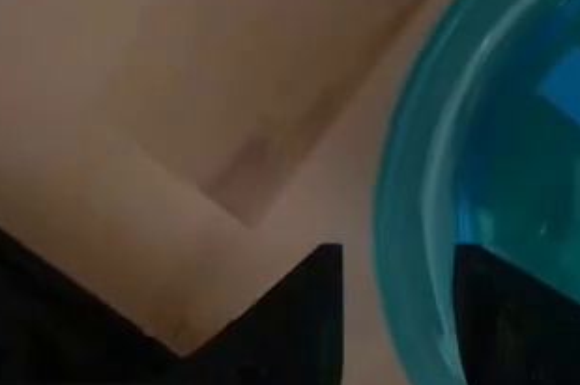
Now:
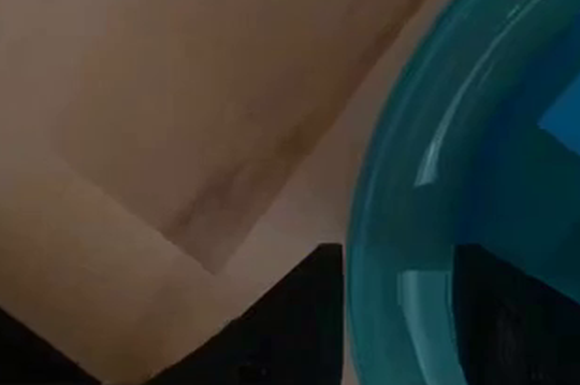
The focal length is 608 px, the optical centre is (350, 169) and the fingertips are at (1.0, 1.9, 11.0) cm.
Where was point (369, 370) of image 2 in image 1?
[392, 307]
